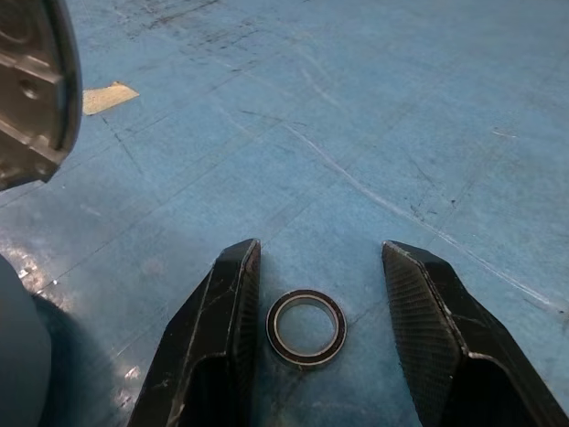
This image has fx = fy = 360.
Who's closer to the camera, the point at (412, 40) or the point at (152, 114)? Reply in plain English.
Measured from the camera, the closer of the point at (412, 40) and the point at (152, 114) is the point at (152, 114).
Tell me the distance between the camera and the point at (191, 298). Answer in mm. Reply in plain English.
By my estimate, the point at (191, 298) is 71 mm from the camera.
Depth difference? the point at (368, 232) vs. the point at (9, 117). Answer in mm. Reply in plain English.
From the camera, the point at (368, 232) is more distant than the point at (9, 117) by 54 mm.
distance from the point at (9, 117) to the point at (116, 411), in mm? Reply in plain English.
The point at (9, 117) and the point at (116, 411) are 68 mm apart.
